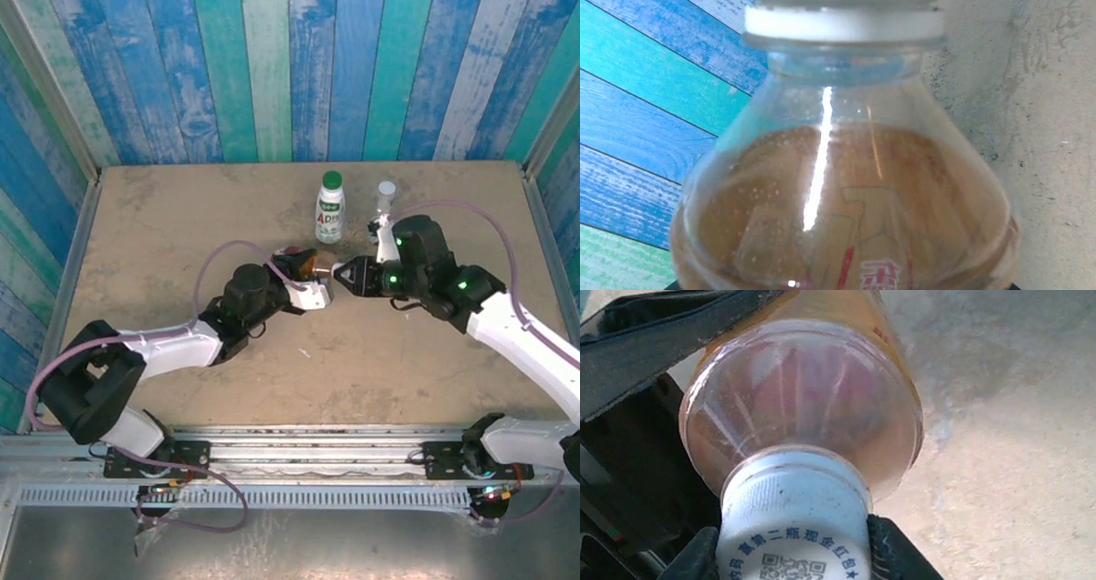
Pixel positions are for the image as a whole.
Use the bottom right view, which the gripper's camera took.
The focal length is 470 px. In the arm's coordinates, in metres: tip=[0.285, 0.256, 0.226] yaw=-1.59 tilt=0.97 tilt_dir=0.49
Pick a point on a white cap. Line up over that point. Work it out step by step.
White cap: at (797, 561)
Going straight down, the gripper lands at: (797, 546)
Gap right in the image ≈ 0.007 m
Gap up in the image ≈ -0.003 m
Image right, in the arm's axes = (cos(yaw), sin(yaw)) = (cos(-1.59), sin(-1.59)) = (-0.019, -1.000)
Image up, in the arm's axes = (-sin(yaw), cos(yaw)) = (1.000, -0.019)
Move = gap right × image right + gap up × image up = 0.007 × (-0.019, -1.000) + (-0.003) × (1.000, -0.019) = (-0.003, -0.007) m
New position = tip + move = (0.285, 0.256) + (-0.003, -0.007) = (0.282, 0.249) m
Distance to move = √((-0.003)² + (-0.007)²) = 0.008 m
Lined up before moving (within 0.02 m)? 0.008 < 0.02, so yes
